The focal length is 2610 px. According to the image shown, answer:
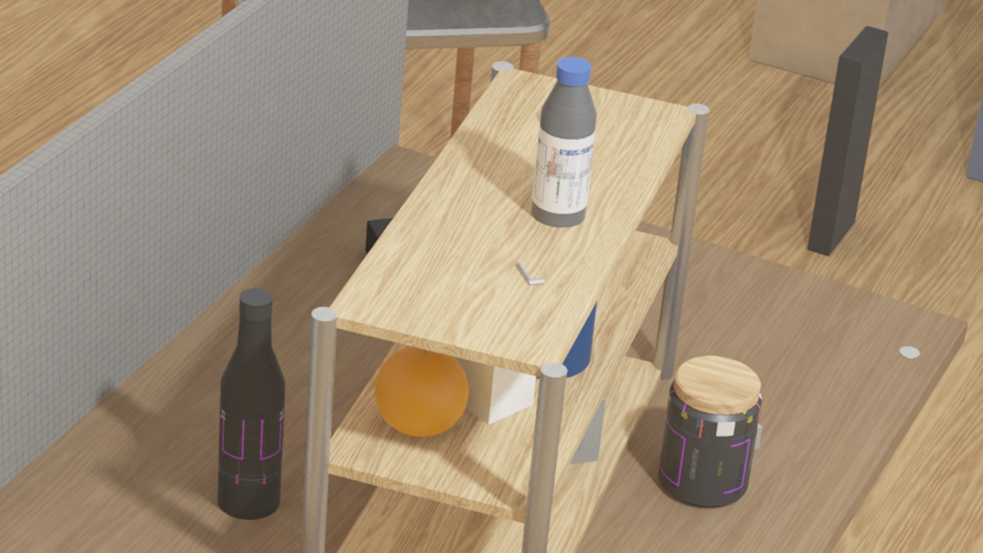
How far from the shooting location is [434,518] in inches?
97.33

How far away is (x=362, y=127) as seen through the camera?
3002 millimetres

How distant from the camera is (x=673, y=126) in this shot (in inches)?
99.64

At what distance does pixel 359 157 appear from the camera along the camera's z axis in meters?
3.020

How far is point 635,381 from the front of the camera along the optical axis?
2.696m

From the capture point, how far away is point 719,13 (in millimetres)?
4866

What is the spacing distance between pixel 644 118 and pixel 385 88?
566 mm

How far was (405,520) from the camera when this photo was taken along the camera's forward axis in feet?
8.089

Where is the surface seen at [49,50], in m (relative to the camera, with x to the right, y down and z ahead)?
(-0.768, -0.393, 4.532)

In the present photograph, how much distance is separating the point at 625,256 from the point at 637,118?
0.500ft

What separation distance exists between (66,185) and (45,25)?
2255mm

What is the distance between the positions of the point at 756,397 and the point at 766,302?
0.390 meters

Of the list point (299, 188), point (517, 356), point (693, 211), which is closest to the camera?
point (517, 356)

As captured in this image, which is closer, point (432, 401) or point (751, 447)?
point (432, 401)

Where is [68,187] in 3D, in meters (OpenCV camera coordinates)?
(-0.393, -0.082, 2.424)

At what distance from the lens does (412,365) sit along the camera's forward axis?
7.490 feet

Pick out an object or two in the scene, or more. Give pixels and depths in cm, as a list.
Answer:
- coin (909, 352): 280.0 cm
- jar (709, 432): 248.4 cm

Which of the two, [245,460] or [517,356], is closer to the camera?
[517,356]
